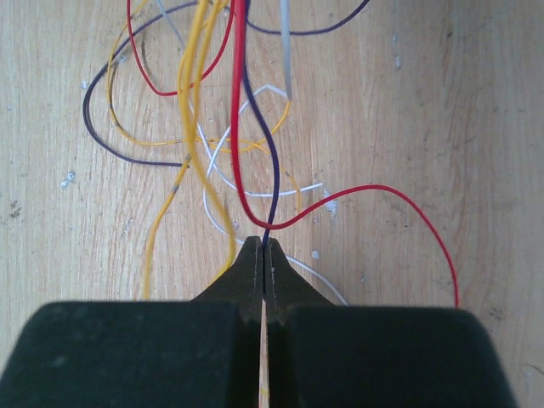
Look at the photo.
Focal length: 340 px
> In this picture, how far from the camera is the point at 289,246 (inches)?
8.5 inches
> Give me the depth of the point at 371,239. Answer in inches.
8.6 inches
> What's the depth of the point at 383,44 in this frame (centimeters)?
22.6 centimeters
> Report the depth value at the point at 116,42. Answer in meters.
0.221 meters
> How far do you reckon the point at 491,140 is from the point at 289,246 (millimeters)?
155 millimeters
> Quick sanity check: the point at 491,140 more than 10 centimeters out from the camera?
yes
